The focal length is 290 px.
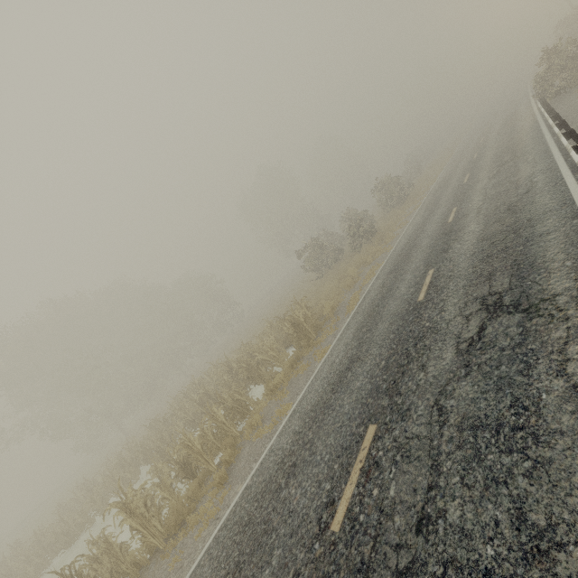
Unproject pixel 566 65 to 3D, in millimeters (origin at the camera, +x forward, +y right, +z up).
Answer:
(16953, 16291, 13112)

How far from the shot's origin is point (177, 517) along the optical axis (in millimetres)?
7938

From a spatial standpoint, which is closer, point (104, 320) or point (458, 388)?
point (458, 388)

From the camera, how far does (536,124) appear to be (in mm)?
15531

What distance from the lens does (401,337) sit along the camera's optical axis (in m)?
7.10

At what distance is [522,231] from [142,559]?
1274cm

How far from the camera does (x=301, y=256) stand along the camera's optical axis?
25.7 m

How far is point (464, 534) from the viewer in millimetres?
2977

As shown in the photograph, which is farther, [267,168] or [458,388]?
[267,168]

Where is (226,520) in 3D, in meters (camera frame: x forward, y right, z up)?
(6.32, -1.37, -5.07)

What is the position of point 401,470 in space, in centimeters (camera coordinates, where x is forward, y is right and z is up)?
(407, 159, -257)

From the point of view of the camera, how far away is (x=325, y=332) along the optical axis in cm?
1259

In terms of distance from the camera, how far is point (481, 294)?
20.3ft

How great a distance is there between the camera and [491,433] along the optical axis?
143 inches

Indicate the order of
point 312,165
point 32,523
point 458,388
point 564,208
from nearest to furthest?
point 458,388
point 564,208
point 32,523
point 312,165

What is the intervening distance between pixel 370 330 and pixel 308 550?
579cm

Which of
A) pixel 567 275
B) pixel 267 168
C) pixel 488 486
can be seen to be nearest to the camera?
pixel 488 486

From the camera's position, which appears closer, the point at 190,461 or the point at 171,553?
the point at 171,553

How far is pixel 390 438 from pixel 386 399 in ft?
3.12
